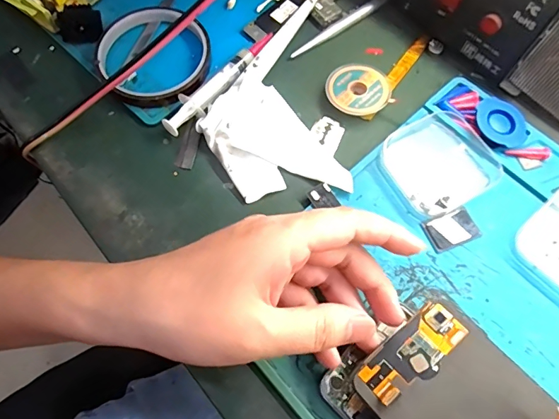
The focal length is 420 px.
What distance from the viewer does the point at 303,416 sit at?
0.24 meters

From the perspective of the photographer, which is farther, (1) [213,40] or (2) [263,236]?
(1) [213,40]

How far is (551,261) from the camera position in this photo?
27.3 cm

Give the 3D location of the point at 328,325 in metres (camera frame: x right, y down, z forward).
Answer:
(0.022, 0.054, 0.201)

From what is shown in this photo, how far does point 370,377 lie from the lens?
22.5cm

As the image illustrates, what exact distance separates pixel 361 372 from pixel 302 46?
238 millimetres

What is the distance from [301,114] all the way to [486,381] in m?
0.20

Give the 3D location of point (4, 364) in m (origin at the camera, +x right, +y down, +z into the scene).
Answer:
(-0.672, 0.379, 0.998)

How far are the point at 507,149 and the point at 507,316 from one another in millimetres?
110

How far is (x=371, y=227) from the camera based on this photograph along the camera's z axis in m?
0.21

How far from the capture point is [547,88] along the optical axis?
0.30 meters

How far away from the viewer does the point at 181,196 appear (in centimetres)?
28.6

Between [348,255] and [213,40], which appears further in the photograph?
[213,40]

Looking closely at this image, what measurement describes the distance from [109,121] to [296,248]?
18.7 centimetres

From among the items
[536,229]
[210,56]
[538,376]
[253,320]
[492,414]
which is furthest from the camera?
[210,56]

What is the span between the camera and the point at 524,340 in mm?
257

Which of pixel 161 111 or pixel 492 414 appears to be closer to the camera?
pixel 492 414

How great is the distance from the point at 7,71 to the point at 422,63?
0.32m

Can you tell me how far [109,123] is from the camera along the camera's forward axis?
0.988 ft

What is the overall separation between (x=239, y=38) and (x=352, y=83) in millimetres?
104

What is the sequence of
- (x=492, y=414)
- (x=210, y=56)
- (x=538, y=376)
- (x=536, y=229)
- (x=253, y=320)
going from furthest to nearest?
1. (x=210, y=56)
2. (x=536, y=229)
3. (x=538, y=376)
4. (x=492, y=414)
5. (x=253, y=320)

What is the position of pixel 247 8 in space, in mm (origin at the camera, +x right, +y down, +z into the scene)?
(-27, -169, 353)

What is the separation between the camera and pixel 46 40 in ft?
1.06
